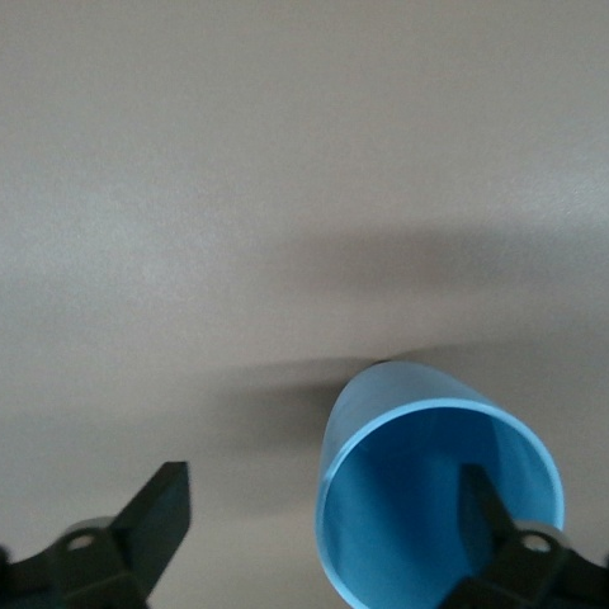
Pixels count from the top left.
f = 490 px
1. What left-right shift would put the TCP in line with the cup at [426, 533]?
Right: 3.8 cm.
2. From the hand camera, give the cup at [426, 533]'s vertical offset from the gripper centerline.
Down: 2.4 cm.
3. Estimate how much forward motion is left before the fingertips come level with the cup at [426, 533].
1.9 cm.
